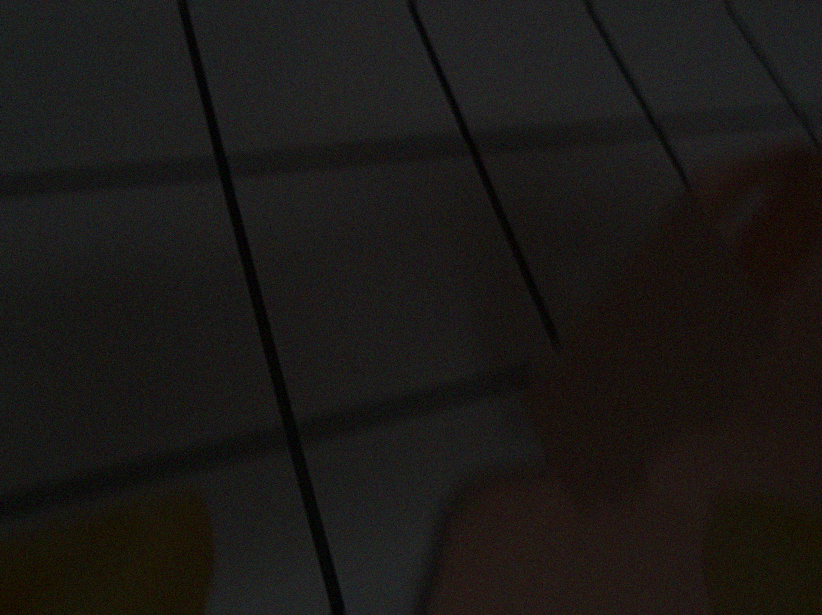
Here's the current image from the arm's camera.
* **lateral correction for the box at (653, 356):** Right.
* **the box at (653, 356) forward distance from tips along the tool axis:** 7 centimetres.
